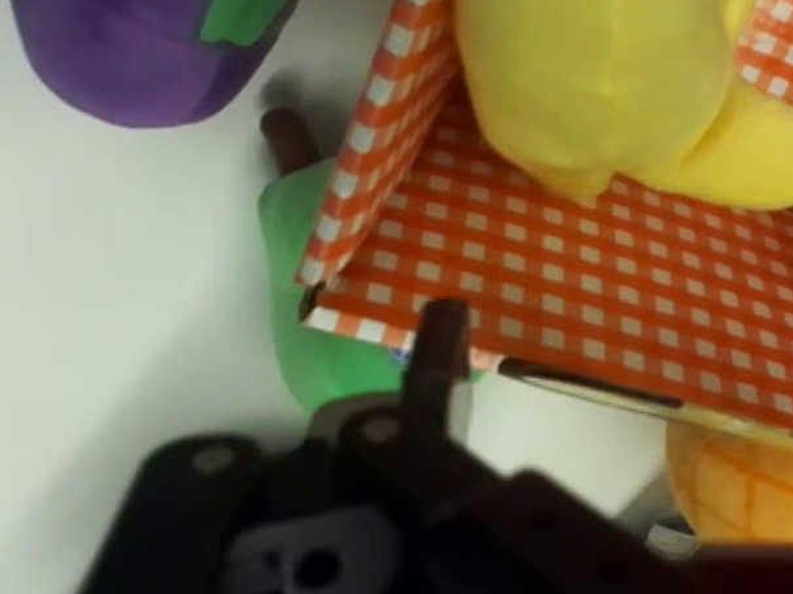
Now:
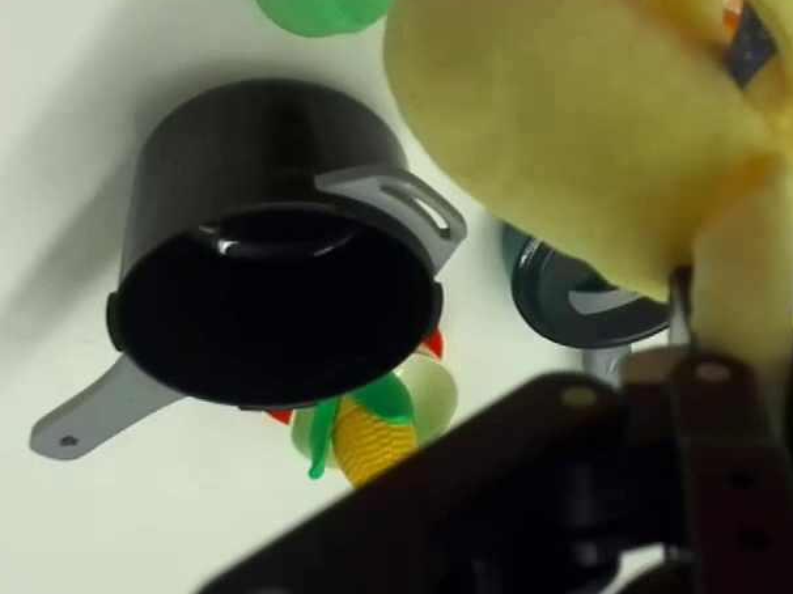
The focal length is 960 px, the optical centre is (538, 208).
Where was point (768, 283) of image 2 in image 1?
moved
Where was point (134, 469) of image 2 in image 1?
out of view
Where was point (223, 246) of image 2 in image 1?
out of view
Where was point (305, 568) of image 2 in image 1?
on the gripper
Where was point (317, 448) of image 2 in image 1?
out of view
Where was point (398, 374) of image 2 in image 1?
out of view
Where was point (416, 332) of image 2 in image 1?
out of view
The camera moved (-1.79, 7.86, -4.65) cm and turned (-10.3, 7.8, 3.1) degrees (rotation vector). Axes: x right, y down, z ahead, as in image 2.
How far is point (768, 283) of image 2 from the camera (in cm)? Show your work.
In image 1: it moved, so can't triangulate
Depth by eye: about 14.5 cm
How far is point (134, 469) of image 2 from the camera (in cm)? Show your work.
In image 1: out of view, so can't triangulate
Depth by eye: about 50.8 cm
